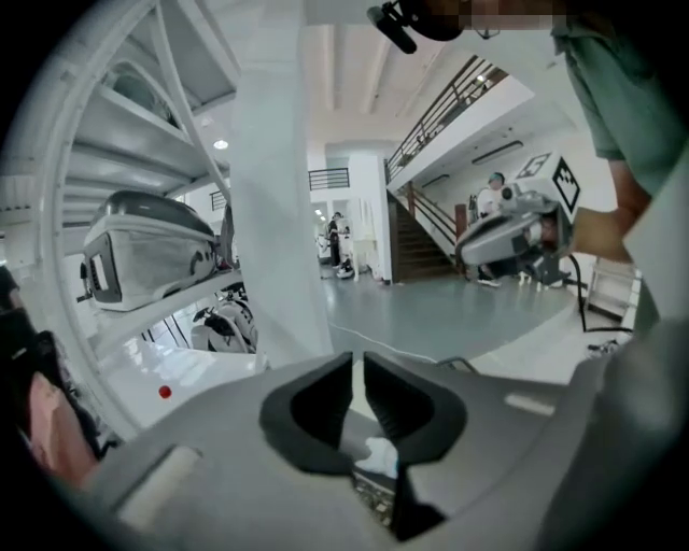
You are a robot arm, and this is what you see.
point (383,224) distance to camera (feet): 8.1
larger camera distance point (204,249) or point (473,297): point (473,297)
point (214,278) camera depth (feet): 1.2
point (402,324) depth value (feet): 5.2
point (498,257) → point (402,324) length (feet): 5.1
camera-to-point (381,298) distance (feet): 7.2
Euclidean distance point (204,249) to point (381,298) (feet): 6.8
